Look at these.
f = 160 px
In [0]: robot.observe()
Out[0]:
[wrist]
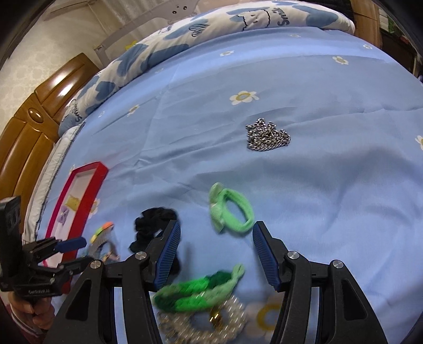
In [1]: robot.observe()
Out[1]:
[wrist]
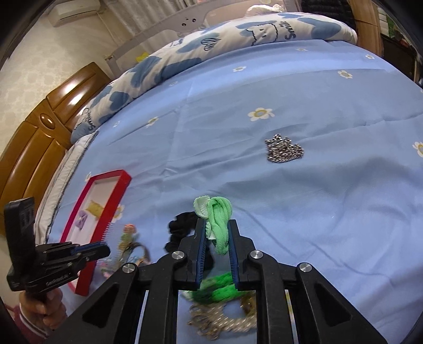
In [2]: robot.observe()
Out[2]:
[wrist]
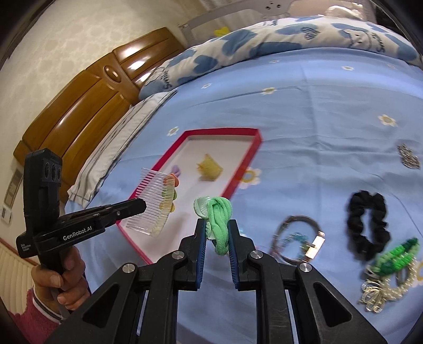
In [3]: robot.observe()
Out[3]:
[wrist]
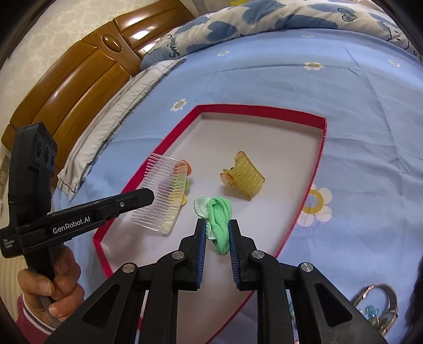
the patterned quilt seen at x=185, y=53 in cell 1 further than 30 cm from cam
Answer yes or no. yes
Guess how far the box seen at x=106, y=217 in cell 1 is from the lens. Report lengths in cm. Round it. 26
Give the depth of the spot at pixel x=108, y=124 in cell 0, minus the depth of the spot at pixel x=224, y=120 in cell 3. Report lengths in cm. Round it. 20
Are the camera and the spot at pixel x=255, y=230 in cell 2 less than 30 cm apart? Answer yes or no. yes
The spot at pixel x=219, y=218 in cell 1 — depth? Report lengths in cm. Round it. 12
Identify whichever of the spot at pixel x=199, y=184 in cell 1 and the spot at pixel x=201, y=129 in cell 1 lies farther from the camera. spot at pixel x=201, y=129 in cell 1
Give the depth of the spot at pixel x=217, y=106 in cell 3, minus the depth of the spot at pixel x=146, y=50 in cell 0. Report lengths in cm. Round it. -32
